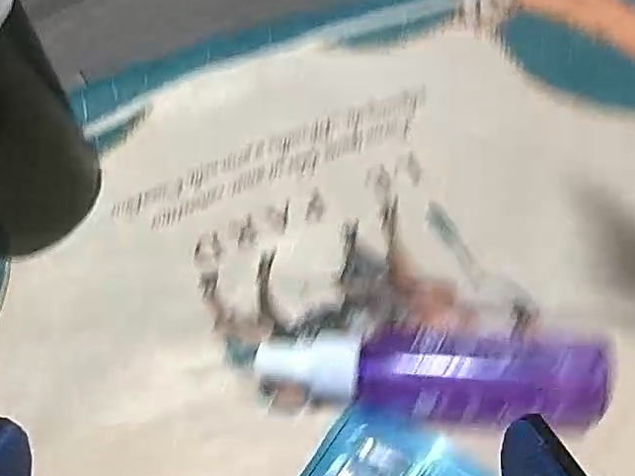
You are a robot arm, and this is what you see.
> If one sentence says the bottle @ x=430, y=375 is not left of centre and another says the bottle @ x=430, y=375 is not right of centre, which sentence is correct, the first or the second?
The first
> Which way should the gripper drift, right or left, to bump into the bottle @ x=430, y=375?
Right
